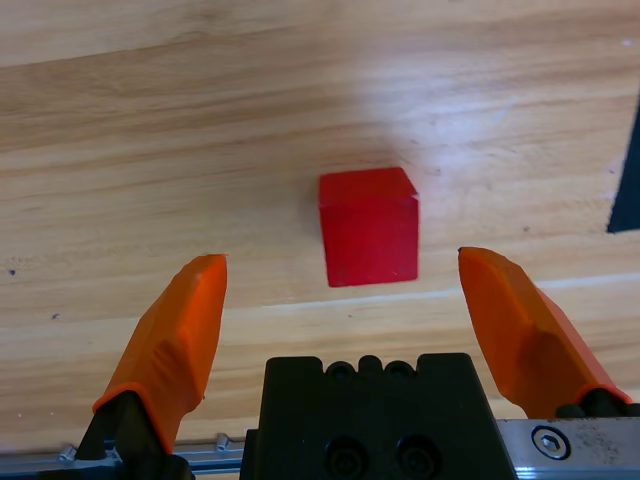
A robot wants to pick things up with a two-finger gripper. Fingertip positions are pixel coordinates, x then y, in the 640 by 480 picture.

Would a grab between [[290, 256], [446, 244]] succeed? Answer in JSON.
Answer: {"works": true}

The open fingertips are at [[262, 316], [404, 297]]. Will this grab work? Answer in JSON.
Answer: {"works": false, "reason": "misses"}

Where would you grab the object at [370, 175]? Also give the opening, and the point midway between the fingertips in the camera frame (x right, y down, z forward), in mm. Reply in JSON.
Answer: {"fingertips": [[300, 221], [429, 211]], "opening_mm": 61, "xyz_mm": [21, -13, 187]}

